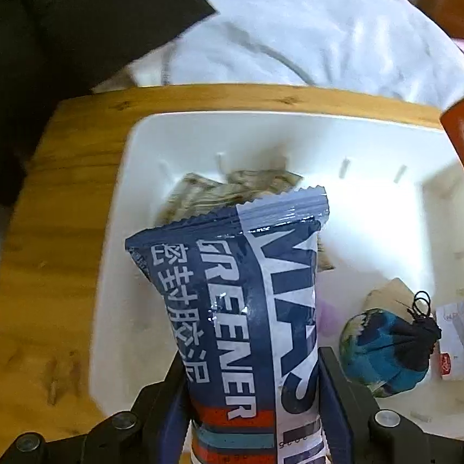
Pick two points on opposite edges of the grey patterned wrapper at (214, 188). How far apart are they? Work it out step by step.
True size ≈ 11.4 cm
Edge pixels: (165, 202), (284, 169)
Size in the image = √((284 − 165)² + (202 − 169)²) = 123 px
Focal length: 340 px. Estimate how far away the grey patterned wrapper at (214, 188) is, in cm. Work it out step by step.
Distance = focal length × true size / size in the image = 340 × 11.4 / 123 = 31.5 cm
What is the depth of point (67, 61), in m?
0.27
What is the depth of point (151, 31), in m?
0.29
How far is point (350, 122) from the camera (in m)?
0.24
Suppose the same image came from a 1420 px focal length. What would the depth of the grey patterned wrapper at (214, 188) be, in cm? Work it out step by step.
Distance = focal length × true size / size in the image = 1420 × 11.4 / 123 = 131.6 cm
